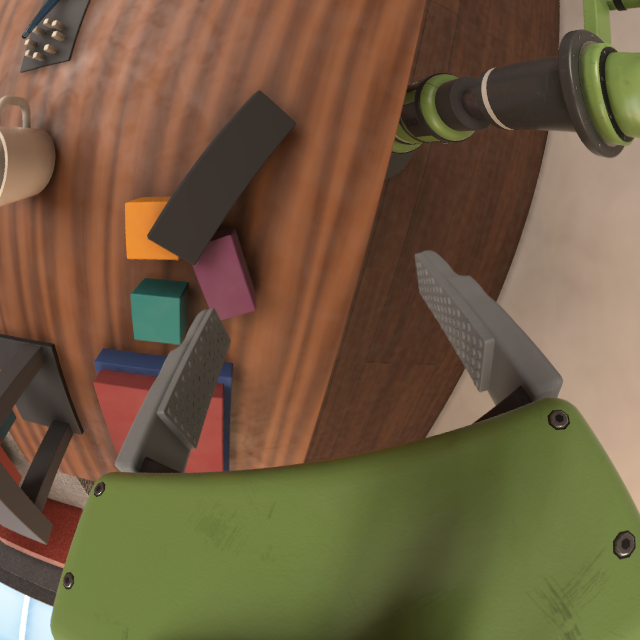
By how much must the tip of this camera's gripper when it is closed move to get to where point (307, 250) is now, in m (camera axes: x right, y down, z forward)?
(-0.013, -0.073, 0.206)

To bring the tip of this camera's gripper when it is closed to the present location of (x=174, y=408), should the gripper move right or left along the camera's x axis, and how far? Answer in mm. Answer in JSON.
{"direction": "left", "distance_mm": 49}

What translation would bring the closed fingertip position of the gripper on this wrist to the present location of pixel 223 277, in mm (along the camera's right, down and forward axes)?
(-99, -34, 156)

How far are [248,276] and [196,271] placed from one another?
64 millimetres

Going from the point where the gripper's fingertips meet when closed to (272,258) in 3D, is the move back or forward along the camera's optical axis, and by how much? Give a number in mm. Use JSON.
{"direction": "forward", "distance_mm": 202}

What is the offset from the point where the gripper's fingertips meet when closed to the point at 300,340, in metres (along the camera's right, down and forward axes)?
(-0.025, 0.038, 0.265)

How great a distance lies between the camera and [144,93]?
0.222m

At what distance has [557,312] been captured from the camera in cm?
109.1

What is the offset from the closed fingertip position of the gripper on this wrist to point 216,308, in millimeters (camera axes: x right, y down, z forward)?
(-112, -2, 171)

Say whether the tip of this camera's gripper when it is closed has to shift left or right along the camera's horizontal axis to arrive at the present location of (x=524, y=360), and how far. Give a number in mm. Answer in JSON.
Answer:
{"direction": "right", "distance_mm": 54}

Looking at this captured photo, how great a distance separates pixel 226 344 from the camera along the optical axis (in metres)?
0.149

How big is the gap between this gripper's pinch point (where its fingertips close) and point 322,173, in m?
0.226

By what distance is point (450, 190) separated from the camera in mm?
1145

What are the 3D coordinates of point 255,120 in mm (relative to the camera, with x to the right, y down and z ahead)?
(-62, -192, 241)

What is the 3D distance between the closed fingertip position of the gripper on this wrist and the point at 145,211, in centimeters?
21.8

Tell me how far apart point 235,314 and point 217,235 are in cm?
8.9

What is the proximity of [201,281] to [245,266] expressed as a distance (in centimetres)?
5.5

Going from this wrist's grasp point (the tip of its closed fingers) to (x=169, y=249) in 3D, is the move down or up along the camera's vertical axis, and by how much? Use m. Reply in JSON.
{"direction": "up", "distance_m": 0.054}

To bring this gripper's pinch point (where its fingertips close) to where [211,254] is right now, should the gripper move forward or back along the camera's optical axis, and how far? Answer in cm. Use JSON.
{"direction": "forward", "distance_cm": 14.1}

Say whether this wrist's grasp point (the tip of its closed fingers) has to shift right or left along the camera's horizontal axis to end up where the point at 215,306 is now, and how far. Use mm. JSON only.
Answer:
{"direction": "left", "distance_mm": 112}
